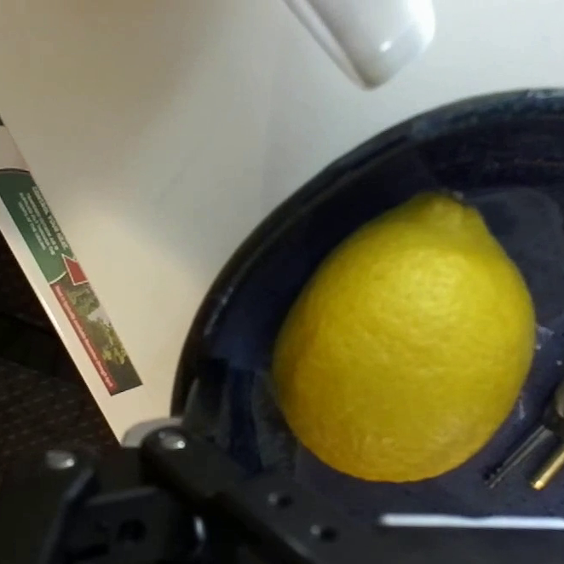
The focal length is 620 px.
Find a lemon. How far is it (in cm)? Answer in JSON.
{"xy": [405, 350], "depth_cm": 13.3}
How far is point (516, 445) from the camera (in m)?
0.207
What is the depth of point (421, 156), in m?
0.138
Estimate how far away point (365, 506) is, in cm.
21.1
